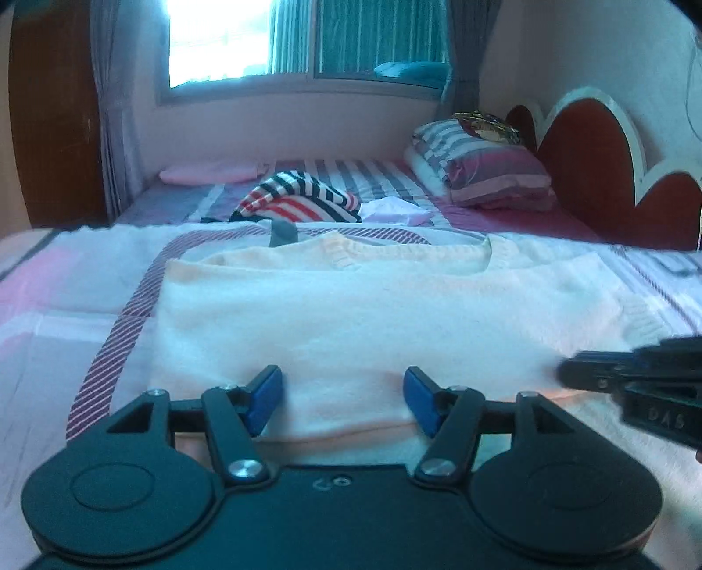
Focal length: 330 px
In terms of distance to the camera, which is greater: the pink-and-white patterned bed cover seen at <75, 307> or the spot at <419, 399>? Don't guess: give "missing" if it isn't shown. The pink-and-white patterned bed cover seen at <75, 307>.
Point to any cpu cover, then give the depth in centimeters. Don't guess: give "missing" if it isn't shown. missing
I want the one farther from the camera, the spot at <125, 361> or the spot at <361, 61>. The spot at <361, 61>.
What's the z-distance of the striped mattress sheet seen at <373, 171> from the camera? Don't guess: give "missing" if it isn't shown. Approx. 147.2 cm.
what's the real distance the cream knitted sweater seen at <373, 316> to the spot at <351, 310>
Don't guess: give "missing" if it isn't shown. Approx. 1.5 cm.
